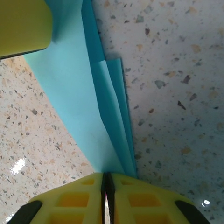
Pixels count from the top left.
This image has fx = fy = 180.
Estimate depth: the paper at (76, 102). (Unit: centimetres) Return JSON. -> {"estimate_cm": 8.9}
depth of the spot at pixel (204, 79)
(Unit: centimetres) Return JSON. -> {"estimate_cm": 6.9}
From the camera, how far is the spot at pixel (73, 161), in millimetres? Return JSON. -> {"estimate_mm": 101}
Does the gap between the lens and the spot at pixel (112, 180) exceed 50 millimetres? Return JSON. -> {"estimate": true}
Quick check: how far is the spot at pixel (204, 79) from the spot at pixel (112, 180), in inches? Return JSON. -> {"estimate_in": 2.2}
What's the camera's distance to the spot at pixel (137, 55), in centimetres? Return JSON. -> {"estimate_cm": 7.6}
